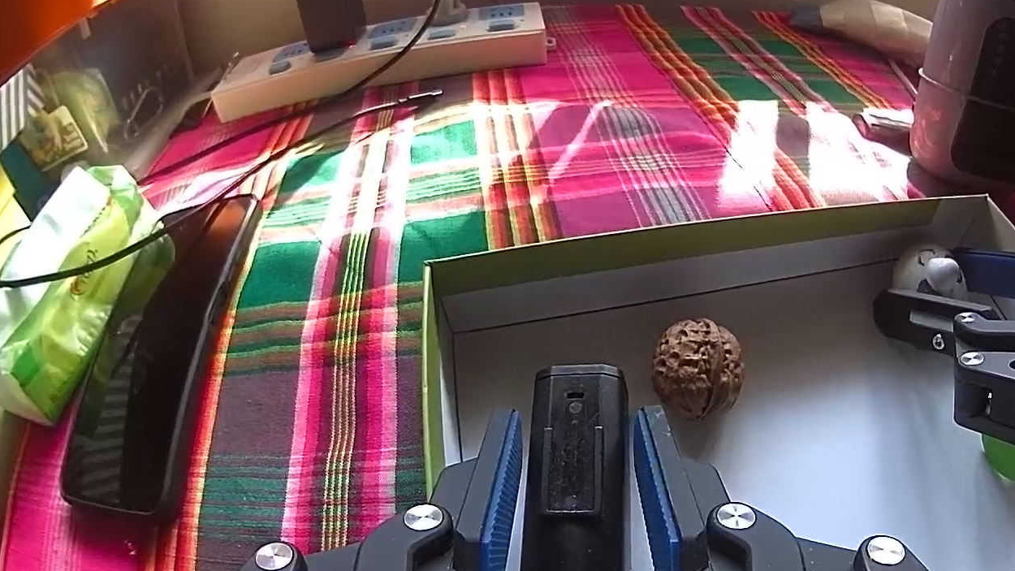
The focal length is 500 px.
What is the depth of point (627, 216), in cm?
20.5
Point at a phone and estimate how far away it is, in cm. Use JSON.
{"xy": [163, 352], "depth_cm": 15.0}
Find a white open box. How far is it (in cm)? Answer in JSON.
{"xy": [658, 242], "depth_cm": 15.5}
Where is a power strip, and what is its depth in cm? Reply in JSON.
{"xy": [382, 55], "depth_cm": 28.6}
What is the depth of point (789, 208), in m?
0.213
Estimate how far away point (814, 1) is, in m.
0.443
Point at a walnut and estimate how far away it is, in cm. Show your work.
Pixel: (697, 368)
Edge pixels: (697, 318), (697, 421)
Apparent size = 421 - 318 = 103 px
True size: about 2.9 cm
Depth = focal length * true size / apparent size = 500 * 2.9 / 103 = 14.1 cm
